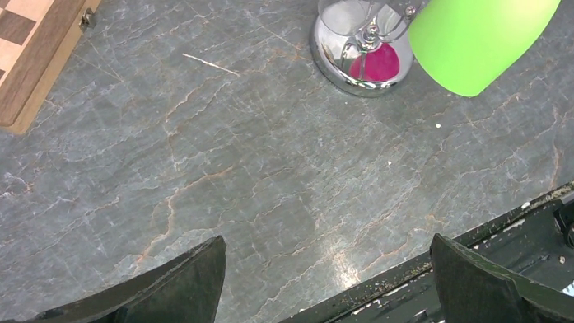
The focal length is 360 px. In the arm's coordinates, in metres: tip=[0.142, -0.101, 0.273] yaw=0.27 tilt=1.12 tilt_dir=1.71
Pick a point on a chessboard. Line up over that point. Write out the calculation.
Chessboard: pixel (30, 29)
Spot straight below the gripper: (270, 266)
Offset right in the picture ≈ -0.253 m
Offset up in the picture ≈ 0.235 m
Picture right, in the arm's axes = (cos(yaw), sin(yaw)) = (cos(0.27), sin(0.27)) = (0.964, 0.267)
Picture up, in the arm's axes = (-sin(yaw), cos(yaw)) = (-0.267, 0.964)
Move = offset right × picture right + offset up × picture up = -0.253 × (0.964, 0.267) + 0.235 × (-0.267, 0.964) = (-0.307, 0.159) m
New position = tip + move = (0.142, -0.101) + (-0.307, 0.159) = (-0.165, 0.058) m
Length of the move = √((-0.307)² + 0.159²) = 0.346 m
Lined up before moving (within 0.02 m)? 0.346 ≥ 0.02, so no
